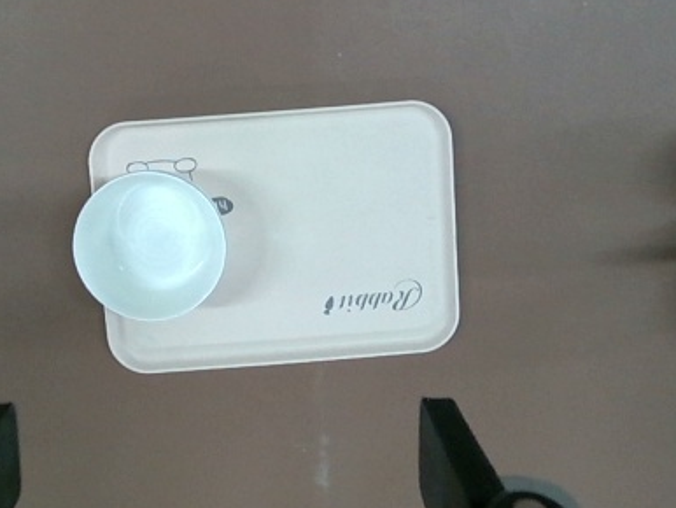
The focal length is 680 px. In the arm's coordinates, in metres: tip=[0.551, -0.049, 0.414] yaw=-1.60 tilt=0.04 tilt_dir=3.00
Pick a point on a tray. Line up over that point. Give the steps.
Tray: at (365, 237)
Going straight down, the gripper lands at: (255, 165)
Offset right in the picture ≈ 0.093 m
Offset up in the picture ≈ -0.064 m
Picture right, in the arm's axes = (cos(yaw), sin(yaw)) = (cos(-1.60), sin(-1.60)) = (-0.029, -1.000)
Picture up, in the arm's axes = (-sin(yaw), cos(yaw)) = (1.000, -0.029)
Move = offset right × picture right + offset up × picture up = 0.093 × (-0.029, -1.000) + (-0.064) × (1.000, -0.029) = (-0.067, -0.091) m
Goal = tip + move = (0.551, -0.049) + (-0.067, -0.091) = (0.484, -0.140) m
Length of the move = √((-0.067)² + (-0.091)²) = 0.113 m
Lined up before the move (within 0.02 m)? 0.113 ≥ 0.02, so no
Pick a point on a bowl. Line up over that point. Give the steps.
Bowl: at (149, 246)
Going straight down, the gripper lands at: (255, 165)
Offset right in the picture ≈ -0.090 m
Offset up in the picture ≈ -0.065 m
Picture right, in the arm's axes = (cos(yaw), sin(yaw)) = (cos(-1.60), sin(-1.60)) = (-0.029, -1.000)
Picture up, in the arm's axes = (-sin(yaw), cos(yaw)) = (1.000, -0.029)
Move = offset right × picture right + offset up × picture up = -0.090 × (-0.029, -1.000) + (-0.065) × (1.000, -0.029) = (-0.062, 0.092) m
Goal = tip + move = (0.551, -0.049) + (-0.062, 0.092) = (0.489, 0.043) m
Length of the move = √((-0.062)² + 0.092²) = 0.111 m
Lined up before the move (within 0.02 m)? 0.111 ≥ 0.02, so no
